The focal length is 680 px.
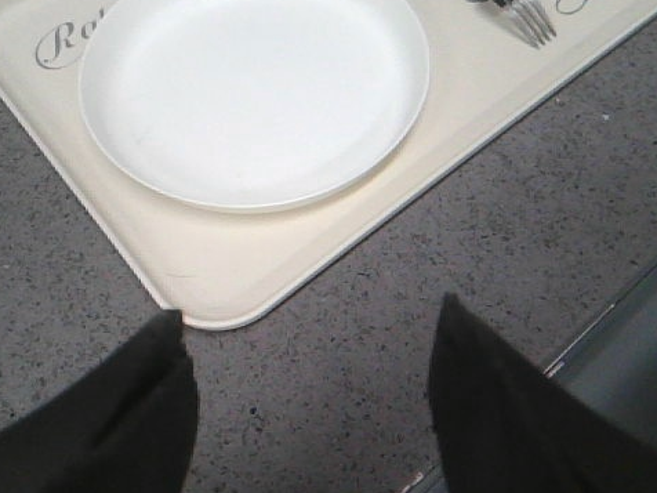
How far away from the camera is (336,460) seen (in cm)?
27.3

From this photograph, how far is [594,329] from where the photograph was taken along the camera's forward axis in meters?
0.295

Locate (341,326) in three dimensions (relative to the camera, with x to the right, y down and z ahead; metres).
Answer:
(0.006, 0.035, 0.299)

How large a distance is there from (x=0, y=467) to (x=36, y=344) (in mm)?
249

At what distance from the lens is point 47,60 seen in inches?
14.93

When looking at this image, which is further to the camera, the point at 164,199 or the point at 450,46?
the point at 450,46

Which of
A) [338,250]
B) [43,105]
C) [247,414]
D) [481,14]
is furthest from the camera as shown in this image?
[481,14]

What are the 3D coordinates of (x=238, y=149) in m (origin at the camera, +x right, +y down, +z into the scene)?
(-0.046, -0.050, 0.344)

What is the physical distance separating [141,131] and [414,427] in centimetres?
20.1

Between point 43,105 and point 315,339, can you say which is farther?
point 43,105

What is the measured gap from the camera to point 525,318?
299 mm

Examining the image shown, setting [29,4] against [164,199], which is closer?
[164,199]

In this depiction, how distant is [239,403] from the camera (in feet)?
0.933

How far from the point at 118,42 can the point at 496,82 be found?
0.687 feet

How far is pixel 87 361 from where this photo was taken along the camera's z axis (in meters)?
0.296

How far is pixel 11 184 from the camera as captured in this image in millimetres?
341

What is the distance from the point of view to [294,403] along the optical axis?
284 mm

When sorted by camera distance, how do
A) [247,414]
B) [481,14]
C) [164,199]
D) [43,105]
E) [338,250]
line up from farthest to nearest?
[481,14] → [43,105] → [164,199] → [338,250] → [247,414]

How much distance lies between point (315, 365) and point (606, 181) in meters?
0.167

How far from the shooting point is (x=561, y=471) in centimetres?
7.6

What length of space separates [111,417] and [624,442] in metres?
0.060

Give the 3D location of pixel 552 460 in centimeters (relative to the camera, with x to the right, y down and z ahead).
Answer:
(2.5, 2.4, 7.8)

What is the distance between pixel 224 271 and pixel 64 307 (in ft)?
0.240
